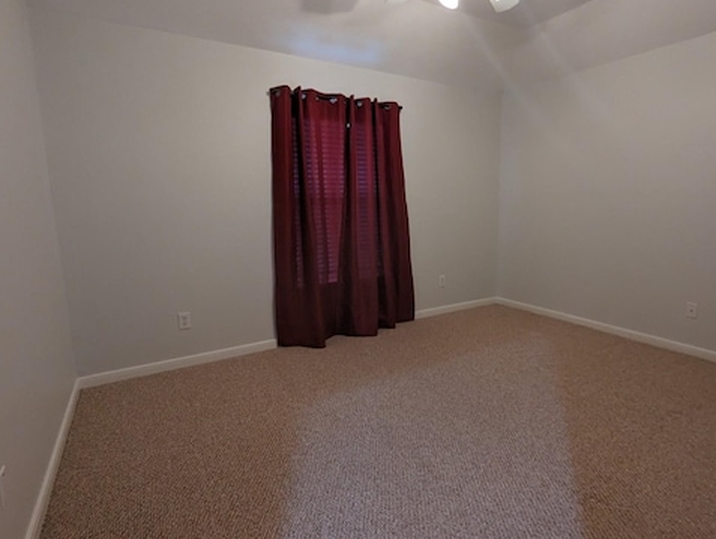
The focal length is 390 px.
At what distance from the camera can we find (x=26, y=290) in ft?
5.44

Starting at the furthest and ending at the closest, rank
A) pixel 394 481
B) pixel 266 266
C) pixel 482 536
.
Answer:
1. pixel 266 266
2. pixel 394 481
3. pixel 482 536

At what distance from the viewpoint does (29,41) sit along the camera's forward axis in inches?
88.4

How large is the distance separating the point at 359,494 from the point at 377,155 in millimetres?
2628

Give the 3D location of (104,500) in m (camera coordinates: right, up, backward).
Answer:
(-1.01, -0.92, -1.67)

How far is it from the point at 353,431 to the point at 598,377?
5.62 feet

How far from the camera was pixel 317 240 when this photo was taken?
3210 millimetres

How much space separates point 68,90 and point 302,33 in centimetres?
153

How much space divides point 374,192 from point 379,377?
5.31 ft

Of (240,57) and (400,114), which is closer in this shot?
(240,57)

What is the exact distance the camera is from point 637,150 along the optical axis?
298 cm

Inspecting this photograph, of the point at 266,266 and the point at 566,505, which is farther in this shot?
the point at 266,266

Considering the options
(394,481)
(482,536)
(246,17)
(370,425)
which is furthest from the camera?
(246,17)

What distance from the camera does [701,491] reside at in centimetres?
153

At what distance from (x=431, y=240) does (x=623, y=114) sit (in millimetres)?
1980

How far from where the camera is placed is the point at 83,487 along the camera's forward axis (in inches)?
69.1

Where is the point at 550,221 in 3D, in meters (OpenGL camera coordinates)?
(1.96, 0.49, -3.75)

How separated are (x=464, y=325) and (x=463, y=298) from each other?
57 cm

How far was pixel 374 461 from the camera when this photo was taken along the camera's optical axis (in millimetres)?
1825

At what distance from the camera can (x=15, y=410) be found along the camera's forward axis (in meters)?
1.42

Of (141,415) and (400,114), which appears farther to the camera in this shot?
(400,114)

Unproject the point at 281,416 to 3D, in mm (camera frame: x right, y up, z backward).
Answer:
(-419, -824, -2251)

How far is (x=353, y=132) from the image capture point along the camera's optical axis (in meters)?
3.24
